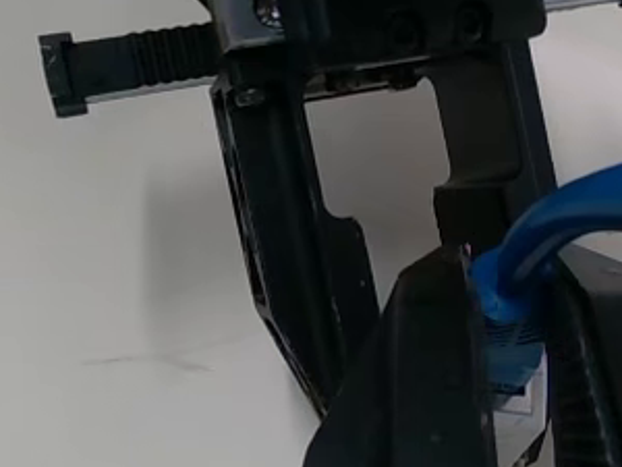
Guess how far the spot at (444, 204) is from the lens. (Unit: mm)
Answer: 144 millimeters
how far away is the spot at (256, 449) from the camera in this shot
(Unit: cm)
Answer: 15.3 centimeters
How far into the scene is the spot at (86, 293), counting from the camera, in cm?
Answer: 17.3 centimeters
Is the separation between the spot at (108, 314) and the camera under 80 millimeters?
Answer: no
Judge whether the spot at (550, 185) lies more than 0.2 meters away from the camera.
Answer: no
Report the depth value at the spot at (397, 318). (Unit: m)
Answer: 0.076 meters
